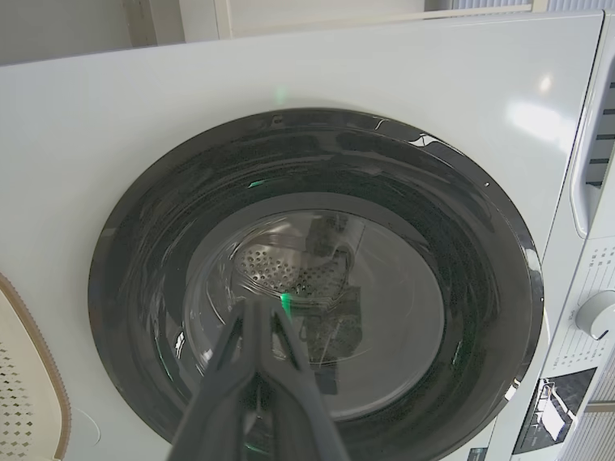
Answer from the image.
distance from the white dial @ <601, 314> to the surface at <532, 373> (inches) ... 3.8
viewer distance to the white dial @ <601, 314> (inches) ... 16.6
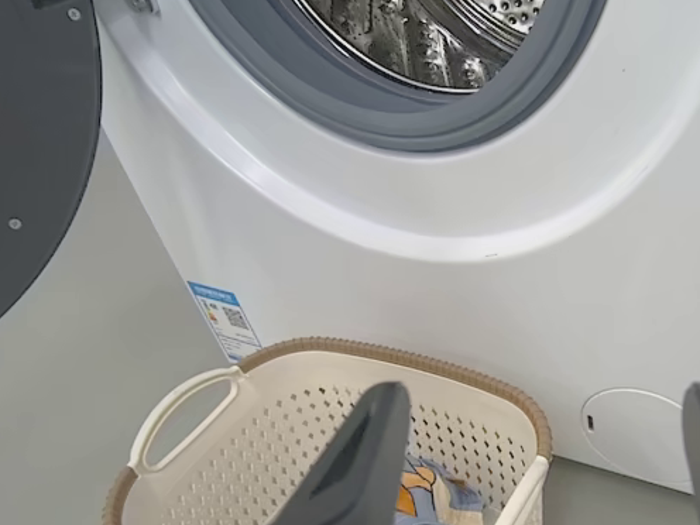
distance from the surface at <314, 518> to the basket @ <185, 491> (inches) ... 19.8
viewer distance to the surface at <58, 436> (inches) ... 30.9
